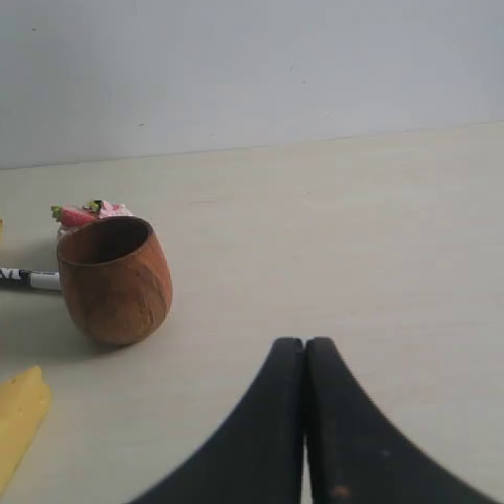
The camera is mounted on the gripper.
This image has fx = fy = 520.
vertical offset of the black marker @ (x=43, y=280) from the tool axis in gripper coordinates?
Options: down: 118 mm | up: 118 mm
down: 118 mm

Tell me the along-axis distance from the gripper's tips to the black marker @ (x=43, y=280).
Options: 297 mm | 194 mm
297 mm

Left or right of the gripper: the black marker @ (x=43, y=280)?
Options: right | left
left

